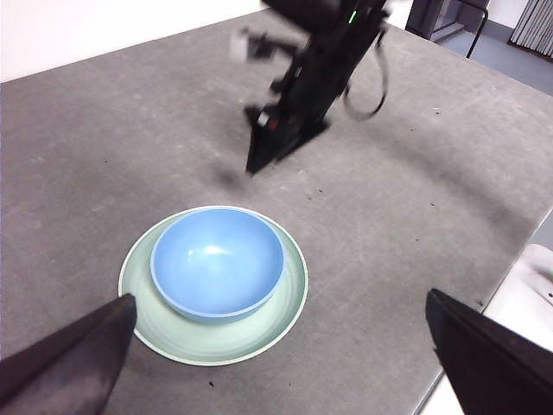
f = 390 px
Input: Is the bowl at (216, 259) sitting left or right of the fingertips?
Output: left
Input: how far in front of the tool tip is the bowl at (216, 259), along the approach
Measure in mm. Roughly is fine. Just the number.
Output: 305
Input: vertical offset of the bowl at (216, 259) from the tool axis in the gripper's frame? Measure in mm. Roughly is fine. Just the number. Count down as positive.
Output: 147
